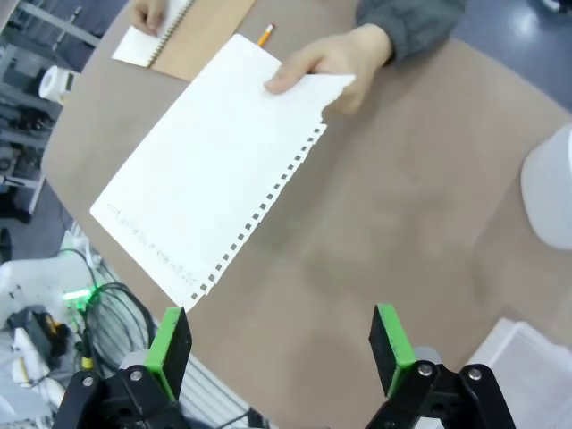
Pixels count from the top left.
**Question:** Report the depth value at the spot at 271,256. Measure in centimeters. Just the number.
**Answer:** 42.0

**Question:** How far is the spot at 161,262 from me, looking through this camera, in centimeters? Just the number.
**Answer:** 22.2

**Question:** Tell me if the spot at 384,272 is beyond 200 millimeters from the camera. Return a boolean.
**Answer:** true

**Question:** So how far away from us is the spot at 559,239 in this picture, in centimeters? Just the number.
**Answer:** 25.6

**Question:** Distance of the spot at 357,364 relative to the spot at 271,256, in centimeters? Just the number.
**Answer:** 17.8

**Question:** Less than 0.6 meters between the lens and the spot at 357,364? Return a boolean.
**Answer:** true

